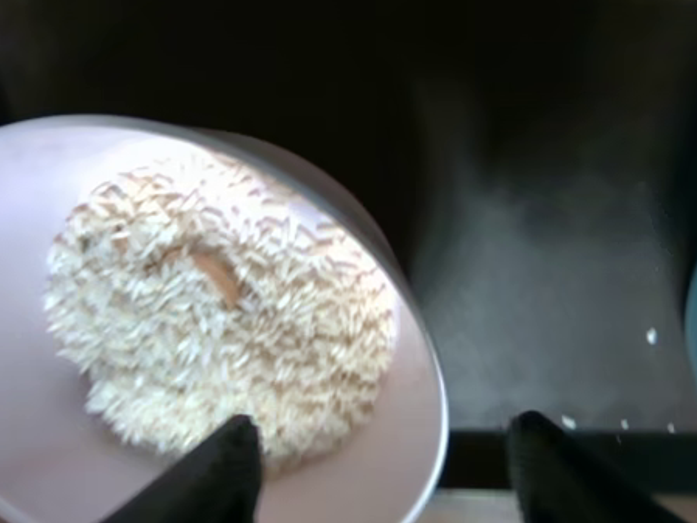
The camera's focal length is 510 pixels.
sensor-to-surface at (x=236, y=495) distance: 3.5 inches
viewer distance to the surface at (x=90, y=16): 4.7 inches
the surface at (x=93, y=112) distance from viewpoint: 5.1 inches
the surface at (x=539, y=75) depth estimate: 4.4 inches
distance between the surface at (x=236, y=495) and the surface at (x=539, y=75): 4.2 inches
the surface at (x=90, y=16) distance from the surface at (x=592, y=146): 4.8 inches
